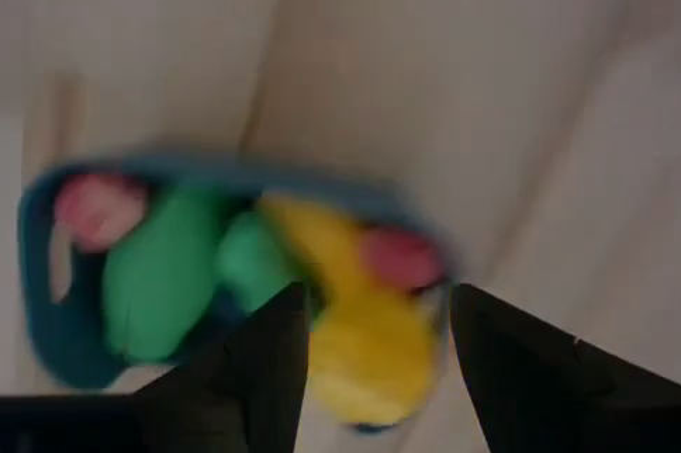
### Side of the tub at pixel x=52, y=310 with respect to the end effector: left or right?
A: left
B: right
A: left

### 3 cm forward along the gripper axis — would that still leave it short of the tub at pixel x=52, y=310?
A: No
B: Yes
B: Yes

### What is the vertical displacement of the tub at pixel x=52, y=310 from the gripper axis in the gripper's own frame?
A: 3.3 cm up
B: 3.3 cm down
B: 3.3 cm down

